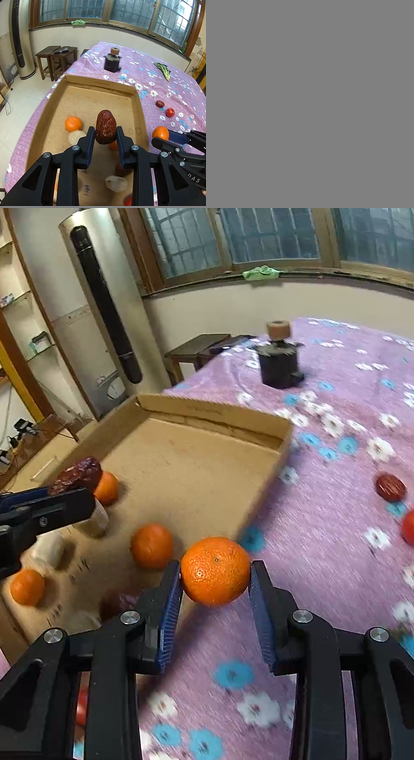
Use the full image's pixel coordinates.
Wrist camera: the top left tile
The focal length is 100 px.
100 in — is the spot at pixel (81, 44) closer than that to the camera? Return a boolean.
True
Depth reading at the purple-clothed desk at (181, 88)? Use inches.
15.6 in.
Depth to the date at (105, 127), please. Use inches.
4.3 in.
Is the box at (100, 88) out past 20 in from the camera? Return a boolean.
False
